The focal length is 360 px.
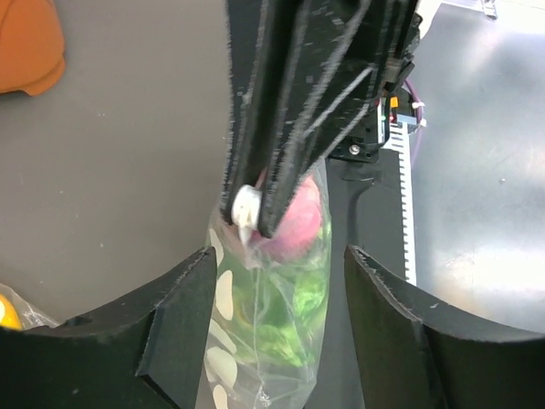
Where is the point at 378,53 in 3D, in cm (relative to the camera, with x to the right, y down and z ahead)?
(4.1, -5.8, 13.6)

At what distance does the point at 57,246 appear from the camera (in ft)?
1.243

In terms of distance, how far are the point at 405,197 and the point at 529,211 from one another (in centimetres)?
18.7

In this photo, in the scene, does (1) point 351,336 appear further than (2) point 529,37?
No

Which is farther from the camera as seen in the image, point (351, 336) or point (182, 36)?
point (182, 36)

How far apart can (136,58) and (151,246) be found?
0.869 feet

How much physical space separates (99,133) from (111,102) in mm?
47

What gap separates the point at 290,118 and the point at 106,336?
0.081 meters

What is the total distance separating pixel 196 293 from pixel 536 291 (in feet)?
1.606

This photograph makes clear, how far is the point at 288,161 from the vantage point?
0.122 meters

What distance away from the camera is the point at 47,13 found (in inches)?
15.49

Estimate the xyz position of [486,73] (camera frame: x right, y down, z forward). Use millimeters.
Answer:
(350, -214, 576)

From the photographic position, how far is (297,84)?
11.1 centimetres

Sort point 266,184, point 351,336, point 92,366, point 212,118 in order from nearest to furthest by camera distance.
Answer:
point 92,366 < point 266,184 < point 351,336 < point 212,118

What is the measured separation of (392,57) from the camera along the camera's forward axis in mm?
144

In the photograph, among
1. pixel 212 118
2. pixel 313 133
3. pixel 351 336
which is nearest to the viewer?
pixel 313 133

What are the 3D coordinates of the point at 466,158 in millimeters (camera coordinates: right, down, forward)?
(278, -66, 503)

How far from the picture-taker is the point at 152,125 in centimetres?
45.1

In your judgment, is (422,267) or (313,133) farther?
(422,267)

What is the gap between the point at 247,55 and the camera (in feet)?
0.371

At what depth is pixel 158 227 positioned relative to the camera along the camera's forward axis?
0.403 meters

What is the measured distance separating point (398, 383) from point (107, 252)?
0.368 metres

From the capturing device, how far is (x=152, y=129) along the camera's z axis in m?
0.449
